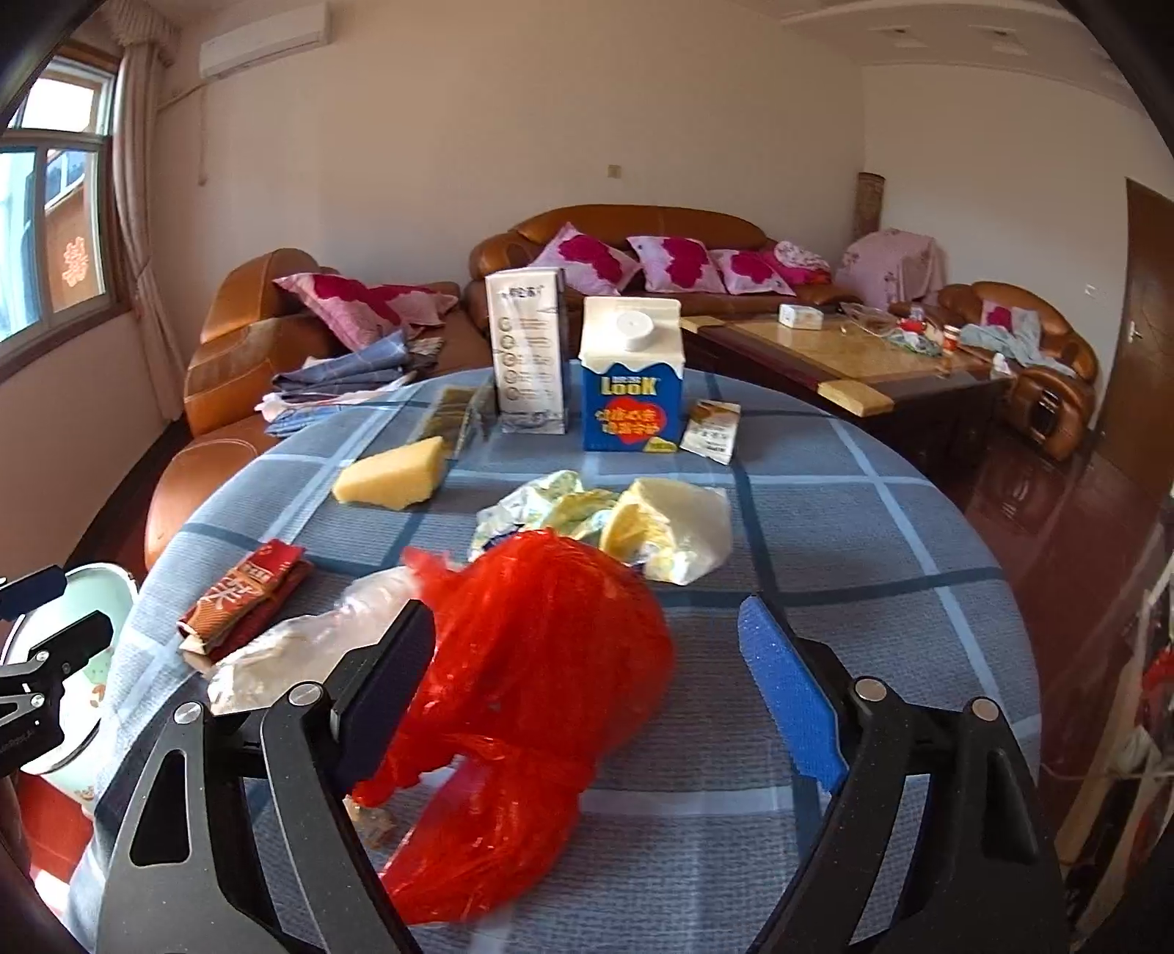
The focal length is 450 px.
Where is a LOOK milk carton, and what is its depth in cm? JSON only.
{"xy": [633, 352], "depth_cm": 29.4}
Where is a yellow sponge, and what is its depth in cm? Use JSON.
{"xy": [405, 475], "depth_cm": 25.8}
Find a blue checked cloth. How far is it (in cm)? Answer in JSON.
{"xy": [698, 823], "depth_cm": 11.7}
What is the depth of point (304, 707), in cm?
6.1
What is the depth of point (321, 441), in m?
0.348
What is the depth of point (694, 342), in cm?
135.5
